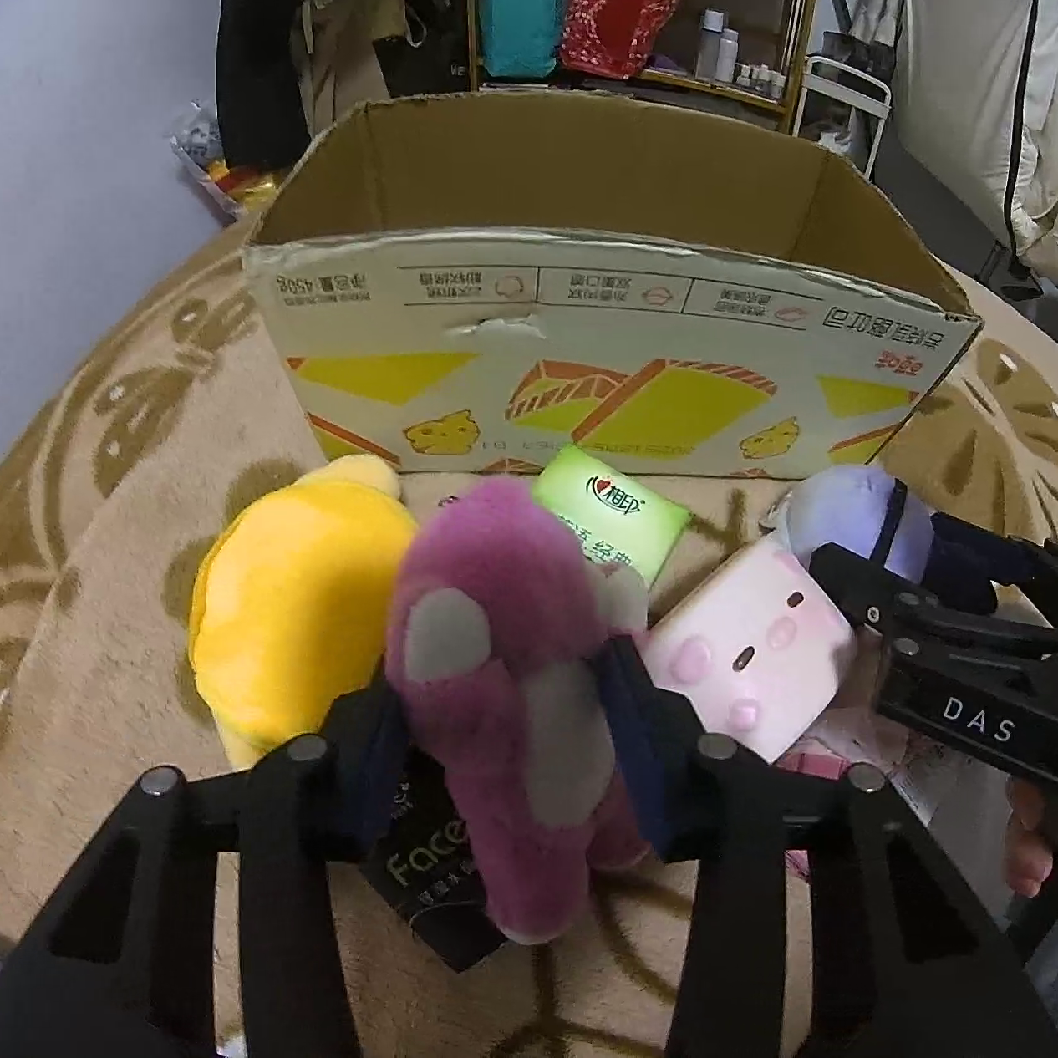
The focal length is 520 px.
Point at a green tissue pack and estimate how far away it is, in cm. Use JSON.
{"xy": [610, 522], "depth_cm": 16.5}
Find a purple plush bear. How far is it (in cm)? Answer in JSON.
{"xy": [493, 640], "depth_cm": 9.7}
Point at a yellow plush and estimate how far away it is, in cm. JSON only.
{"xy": [292, 599], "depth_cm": 12.6}
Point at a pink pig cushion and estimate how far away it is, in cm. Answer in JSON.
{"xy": [753, 649], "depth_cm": 12.2}
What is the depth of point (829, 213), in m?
0.20
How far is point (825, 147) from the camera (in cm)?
17.8
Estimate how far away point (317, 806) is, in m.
0.07
